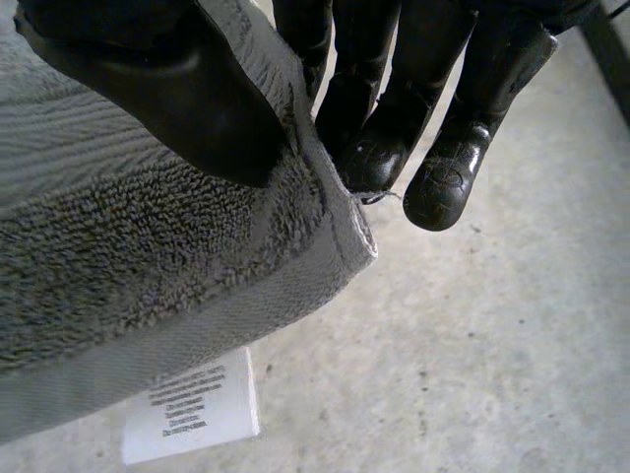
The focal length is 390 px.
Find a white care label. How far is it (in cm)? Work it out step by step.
Location: (192, 406)
Endpoints: (125, 420), (254, 390)
Span in the image = sqrt((254 - 125)**2 + (420 - 390)**2) = 132 px
Actual span ~ 16.5 cm
Depth = focal length * actual span / span in the image = 390 * 16.5 / 132 = 48.8 cm
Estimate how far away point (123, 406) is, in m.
0.48
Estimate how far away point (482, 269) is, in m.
0.75
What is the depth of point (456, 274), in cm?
72.6
